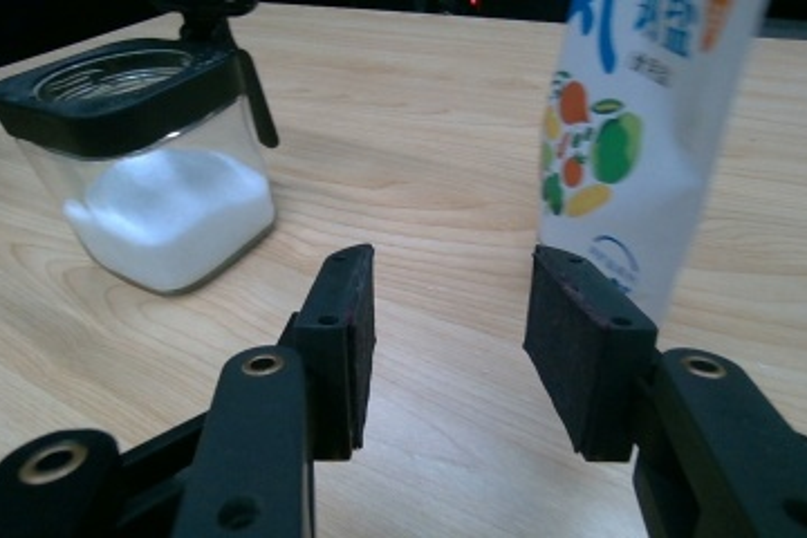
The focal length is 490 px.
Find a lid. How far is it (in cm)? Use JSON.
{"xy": [93, 106], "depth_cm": 15.5}
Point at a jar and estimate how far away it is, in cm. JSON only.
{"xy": [131, 119], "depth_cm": 15.8}
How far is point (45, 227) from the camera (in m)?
0.254
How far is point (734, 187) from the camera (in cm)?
24.5
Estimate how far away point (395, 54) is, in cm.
43.3
